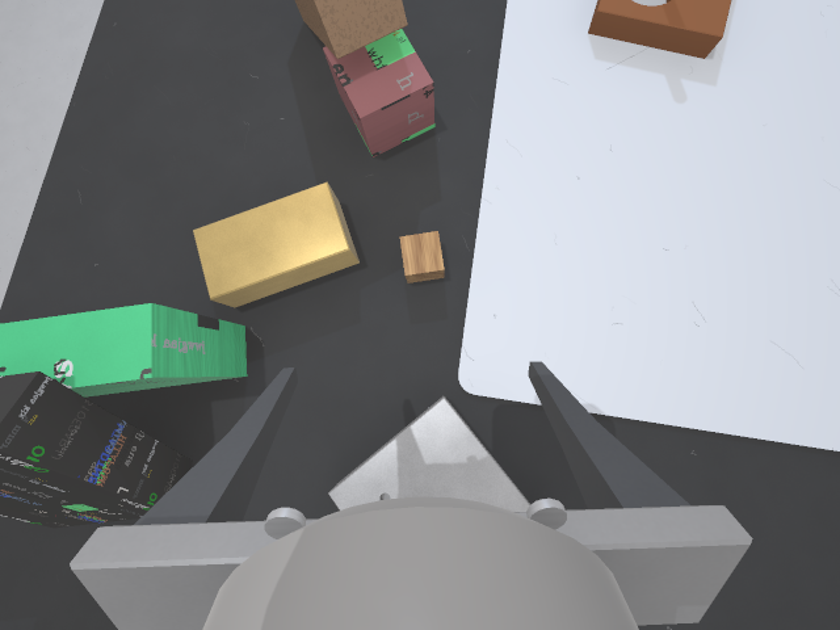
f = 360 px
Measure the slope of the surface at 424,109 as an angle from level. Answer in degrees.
90 deg.
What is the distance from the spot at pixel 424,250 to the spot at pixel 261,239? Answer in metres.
0.092 meters.
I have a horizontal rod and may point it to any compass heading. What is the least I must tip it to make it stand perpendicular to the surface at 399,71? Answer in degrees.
90 deg.
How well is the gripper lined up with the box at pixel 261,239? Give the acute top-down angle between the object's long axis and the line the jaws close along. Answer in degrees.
18 deg.
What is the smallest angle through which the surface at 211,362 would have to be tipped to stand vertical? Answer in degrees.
0 deg.
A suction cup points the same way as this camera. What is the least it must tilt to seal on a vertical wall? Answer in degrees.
80 deg.
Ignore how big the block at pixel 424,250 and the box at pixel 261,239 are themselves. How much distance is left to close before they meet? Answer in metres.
0.028 meters.
